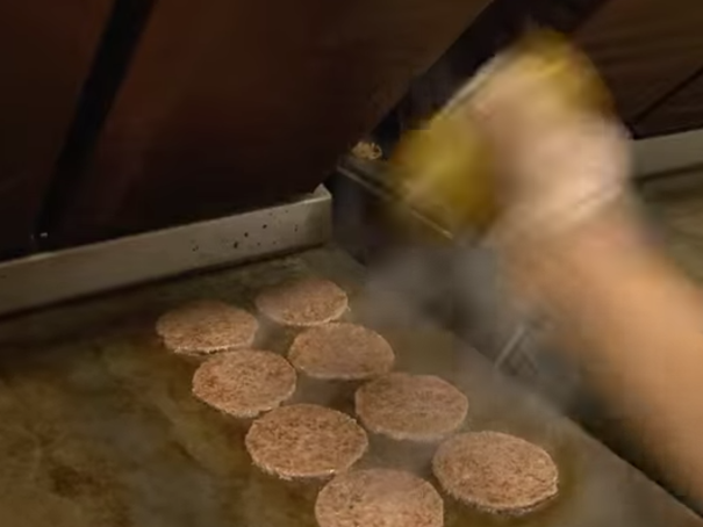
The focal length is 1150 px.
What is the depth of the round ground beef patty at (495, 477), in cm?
137.2
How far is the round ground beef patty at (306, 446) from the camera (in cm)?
141.2
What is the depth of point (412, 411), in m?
1.494
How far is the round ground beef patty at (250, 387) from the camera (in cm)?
152.3
